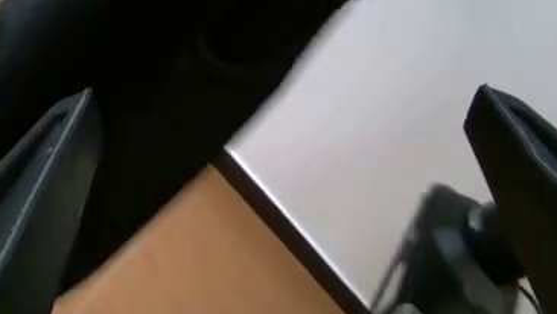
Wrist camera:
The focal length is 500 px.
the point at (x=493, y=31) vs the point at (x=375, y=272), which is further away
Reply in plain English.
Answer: The point at (x=375, y=272) is the more distant one.
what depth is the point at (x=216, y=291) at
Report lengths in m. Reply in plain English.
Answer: Estimated at 1.47 m.
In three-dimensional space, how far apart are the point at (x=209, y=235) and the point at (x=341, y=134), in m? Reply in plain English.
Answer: Roughly 0.51 m in a straight line.
